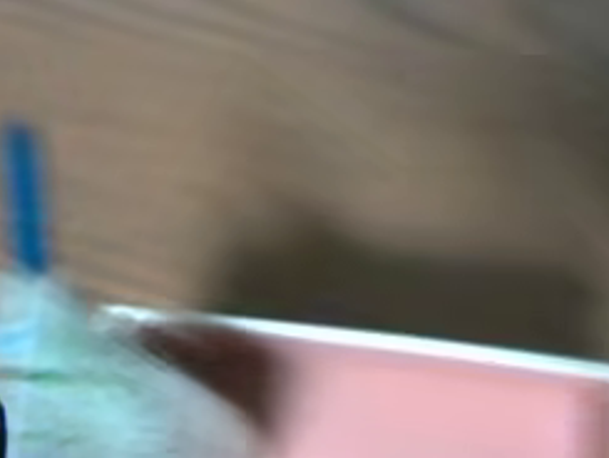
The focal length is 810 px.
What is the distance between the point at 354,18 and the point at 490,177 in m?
0.115

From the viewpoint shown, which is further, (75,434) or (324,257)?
(324,257)

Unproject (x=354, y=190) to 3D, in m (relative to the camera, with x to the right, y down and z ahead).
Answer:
(0.026, -0.019, 0.402)

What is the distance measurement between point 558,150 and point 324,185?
0.119m

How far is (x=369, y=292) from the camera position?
387 mm

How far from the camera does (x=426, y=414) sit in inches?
14.45

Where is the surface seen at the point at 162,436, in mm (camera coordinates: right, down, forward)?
(-40, 60, 246)

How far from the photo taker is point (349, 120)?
1.353 feet

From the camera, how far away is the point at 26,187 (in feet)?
1.384

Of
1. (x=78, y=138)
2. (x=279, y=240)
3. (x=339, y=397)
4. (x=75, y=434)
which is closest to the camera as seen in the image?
(x=75, y=434)

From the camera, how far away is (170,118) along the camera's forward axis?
1.391 ft

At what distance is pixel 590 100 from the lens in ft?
1.314

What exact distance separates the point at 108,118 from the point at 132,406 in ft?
0.761

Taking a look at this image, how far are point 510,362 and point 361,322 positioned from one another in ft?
0.235

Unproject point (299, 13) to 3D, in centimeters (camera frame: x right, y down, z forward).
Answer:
(-0.2, -11.6, 43.3)

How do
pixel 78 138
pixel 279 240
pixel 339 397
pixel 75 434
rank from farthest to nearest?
pixel 78 138 → pixel 279 240 → pixel 339 397 → pixel 75 434

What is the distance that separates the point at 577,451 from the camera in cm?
35.4

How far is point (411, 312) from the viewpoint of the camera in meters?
0.382

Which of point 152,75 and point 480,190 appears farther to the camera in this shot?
point 152,75

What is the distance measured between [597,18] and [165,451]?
1.028 ft

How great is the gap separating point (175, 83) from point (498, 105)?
169 mm

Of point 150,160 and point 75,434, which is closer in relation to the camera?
point 75,434

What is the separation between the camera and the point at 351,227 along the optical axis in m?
0.397
